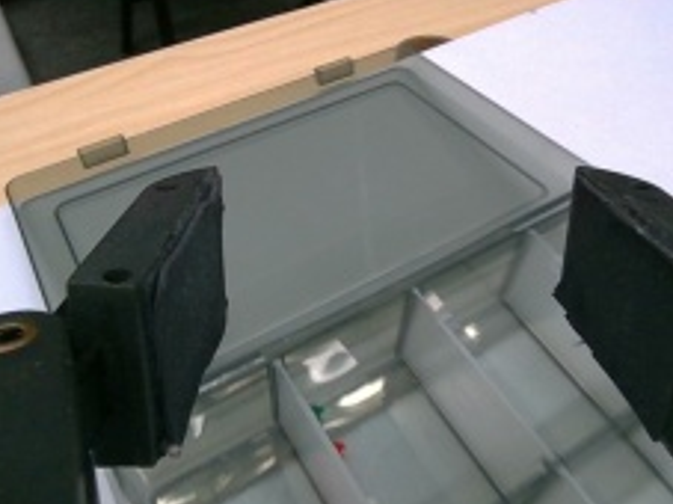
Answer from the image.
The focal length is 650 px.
Could you tell me how far apart the surface at (413,137) and the surface at (72,209) really are?
(1) 0.76 m (2) 0.25 m (3) 0.15 m (4) 0.44 m

3

The surface at (72,209) closer than 0.37 m to the lens?
(1) Yes (2) No

1

Give me the depth of the surface at (229,496).
(1) 0.20 m (2) 0.10 m

1

In three-dimensional space, how far apart are the surface at (472,211) and the surface at (469,84)?
(1) 0.09 m (2) 0.05 m (3) 0.03 m

1

Let me check the distance from the surface at (229,496) to the surface at (155,40).
(1) 1.32 m (2) 2.13 m

1

